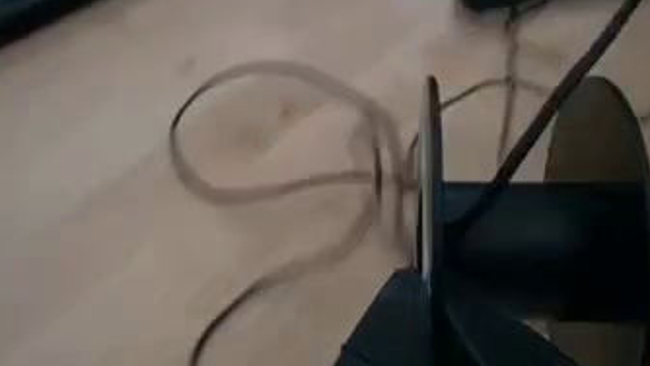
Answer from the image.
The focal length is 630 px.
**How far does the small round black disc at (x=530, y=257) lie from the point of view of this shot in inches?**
5.0 in.

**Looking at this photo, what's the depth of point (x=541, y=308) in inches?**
5.1 in.

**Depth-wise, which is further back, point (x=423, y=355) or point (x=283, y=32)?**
Point (x=283, y=32).

